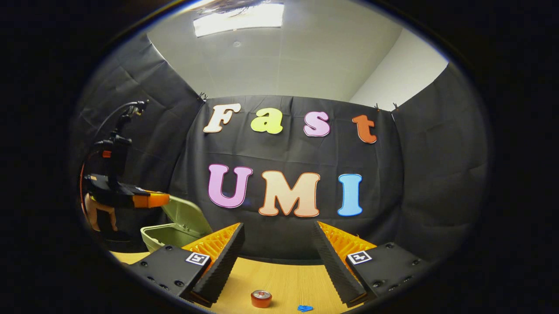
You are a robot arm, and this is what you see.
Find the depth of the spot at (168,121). The depth is 78.2 cm.
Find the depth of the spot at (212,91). The depth is 223.7 cm.
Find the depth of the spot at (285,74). The depth is 188.9 cm.
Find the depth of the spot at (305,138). The depth is 95.1 cm.
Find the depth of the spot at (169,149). The depth is 84.3 cm.
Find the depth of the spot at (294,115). The depth is 101.9 cm.
